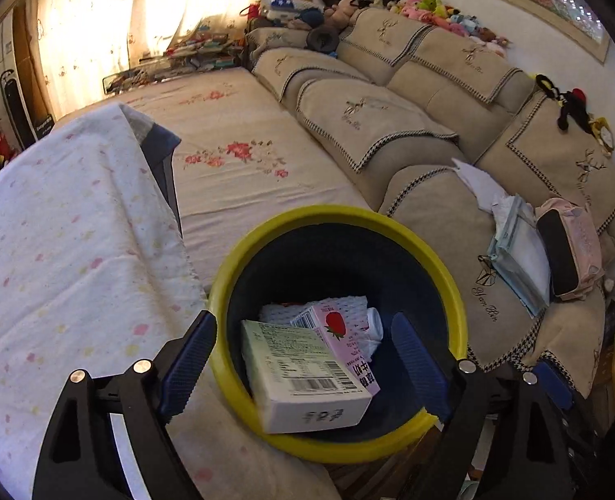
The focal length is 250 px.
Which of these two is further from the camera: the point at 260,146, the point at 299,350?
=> The point at 260,146, I'd say.
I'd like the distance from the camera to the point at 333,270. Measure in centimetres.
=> Approximately 29.7 cm.
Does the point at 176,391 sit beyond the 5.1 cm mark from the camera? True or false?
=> true
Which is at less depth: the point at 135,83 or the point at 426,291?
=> The point at 426,291, it seems.
